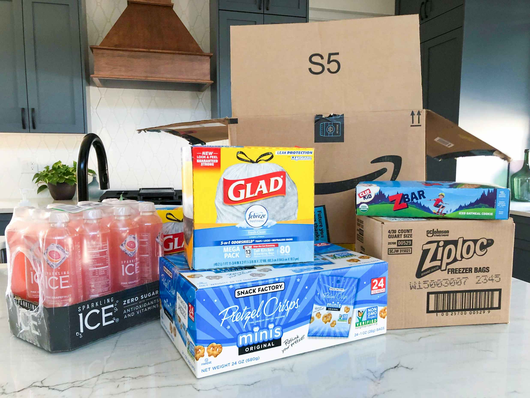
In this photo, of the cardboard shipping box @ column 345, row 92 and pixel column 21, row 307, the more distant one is the cardboard shipping box @ column 345, row 92.
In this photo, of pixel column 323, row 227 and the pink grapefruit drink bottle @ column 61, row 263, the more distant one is pixel column 323, row 227.
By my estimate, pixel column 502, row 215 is 84.6cm from the camera.
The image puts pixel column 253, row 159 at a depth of 80.3cm.
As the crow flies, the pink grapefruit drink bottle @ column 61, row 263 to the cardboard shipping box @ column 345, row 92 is 63.6cm.
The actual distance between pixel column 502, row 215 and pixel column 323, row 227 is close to 33.5cm.
